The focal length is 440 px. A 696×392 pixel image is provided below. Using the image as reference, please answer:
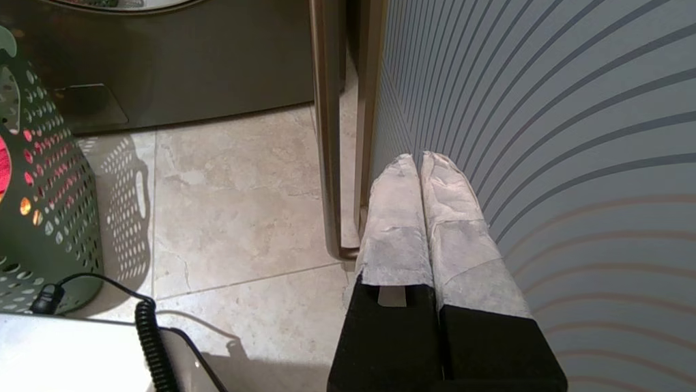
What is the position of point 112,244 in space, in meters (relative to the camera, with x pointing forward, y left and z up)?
(0.826, 0.421, -0.086)

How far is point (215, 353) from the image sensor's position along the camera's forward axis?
2.371 feet

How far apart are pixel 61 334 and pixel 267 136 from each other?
1.795 feet

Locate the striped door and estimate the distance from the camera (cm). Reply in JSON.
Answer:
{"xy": [626, 109], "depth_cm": 16.3}

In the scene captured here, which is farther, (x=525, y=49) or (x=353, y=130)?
(x=353, y=130)

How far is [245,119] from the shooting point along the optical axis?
0.971 metres

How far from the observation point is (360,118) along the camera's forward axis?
1.717ft

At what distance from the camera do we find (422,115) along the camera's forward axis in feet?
1.194

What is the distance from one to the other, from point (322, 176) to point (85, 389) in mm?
330

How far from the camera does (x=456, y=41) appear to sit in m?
0.276

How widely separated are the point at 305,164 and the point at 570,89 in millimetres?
750

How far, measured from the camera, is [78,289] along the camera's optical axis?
0.718 meters

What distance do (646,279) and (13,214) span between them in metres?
0.636

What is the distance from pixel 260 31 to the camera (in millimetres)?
793

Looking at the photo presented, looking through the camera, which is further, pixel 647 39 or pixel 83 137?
pixel 83 137

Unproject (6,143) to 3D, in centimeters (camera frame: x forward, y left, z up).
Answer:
(56.0, 41.0, 6.3)

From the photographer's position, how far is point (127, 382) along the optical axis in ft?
1.555

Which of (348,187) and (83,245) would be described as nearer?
(83,245)
